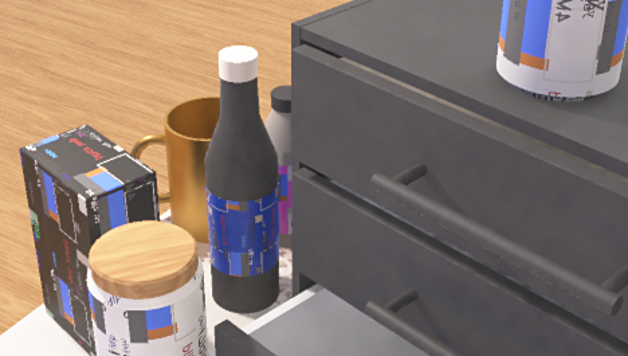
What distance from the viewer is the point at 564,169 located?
515 millimetres

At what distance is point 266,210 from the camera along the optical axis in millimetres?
804

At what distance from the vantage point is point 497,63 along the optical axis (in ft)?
1.898

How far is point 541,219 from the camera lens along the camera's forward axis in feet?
1.767

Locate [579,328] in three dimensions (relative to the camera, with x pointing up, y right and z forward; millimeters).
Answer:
(-83, 147, 552)

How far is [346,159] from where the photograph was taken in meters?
0.641

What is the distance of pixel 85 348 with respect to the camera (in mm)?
805

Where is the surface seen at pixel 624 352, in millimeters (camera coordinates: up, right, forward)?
(-94, 167, 535)

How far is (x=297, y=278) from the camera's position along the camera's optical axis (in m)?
0.755

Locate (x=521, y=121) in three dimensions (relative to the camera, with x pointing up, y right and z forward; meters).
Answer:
(0.031, 0.113, 0.539)

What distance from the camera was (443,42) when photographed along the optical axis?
625 millimetres

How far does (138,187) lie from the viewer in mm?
730
